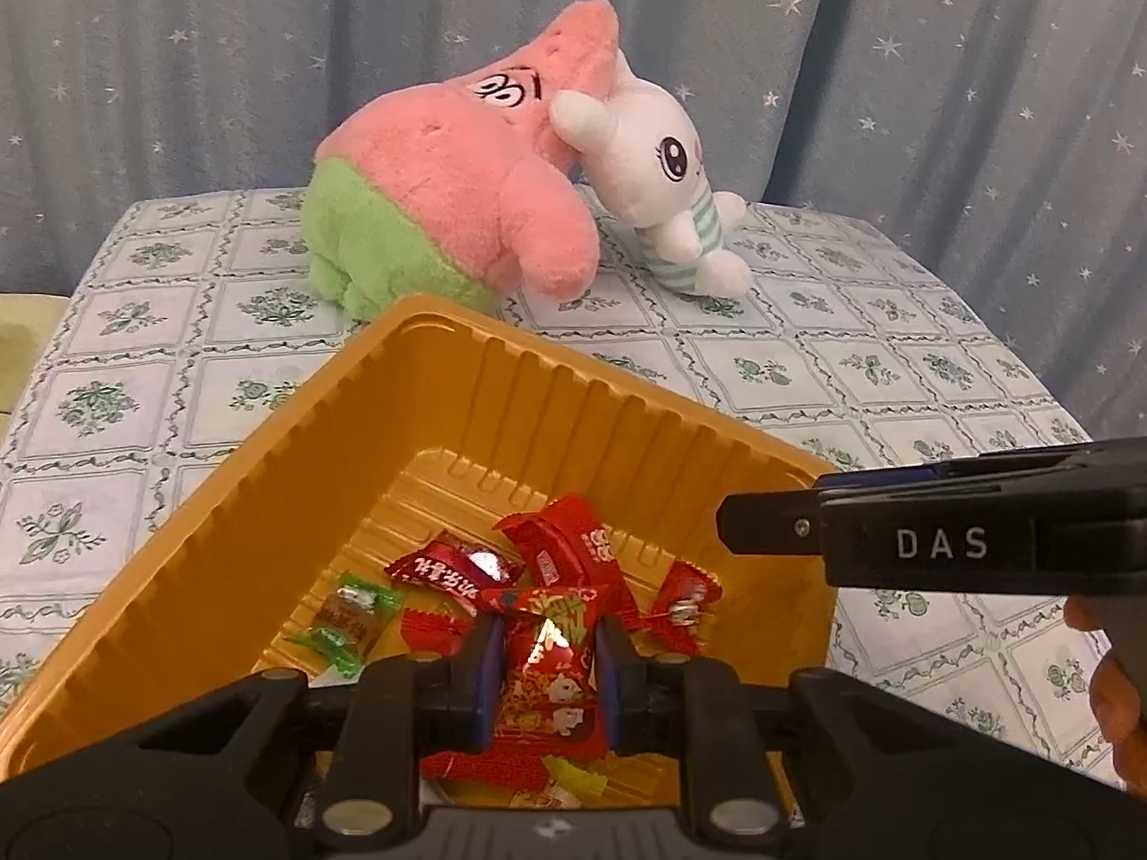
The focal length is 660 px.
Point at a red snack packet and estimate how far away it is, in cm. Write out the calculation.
Position in the image: (561, 540)
Opposite edges: (538, 512), (634, 622)
Apparent size = √((634 - 538)² + (622 - 512)²) = 146 px
True size ≈ 6.0 cm
Depth = focal length · true size / apparent size = 660 · 6.0 / 146 = 27.1 cm
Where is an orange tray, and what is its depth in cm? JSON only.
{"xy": [448, 416], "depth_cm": 30.4}
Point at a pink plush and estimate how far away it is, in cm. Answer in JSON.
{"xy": [468, 157], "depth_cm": 31.8}
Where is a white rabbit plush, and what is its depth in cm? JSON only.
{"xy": [636, 141], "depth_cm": 36.2}
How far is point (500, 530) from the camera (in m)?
0.27
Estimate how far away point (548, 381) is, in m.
0.28
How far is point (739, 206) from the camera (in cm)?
47.6
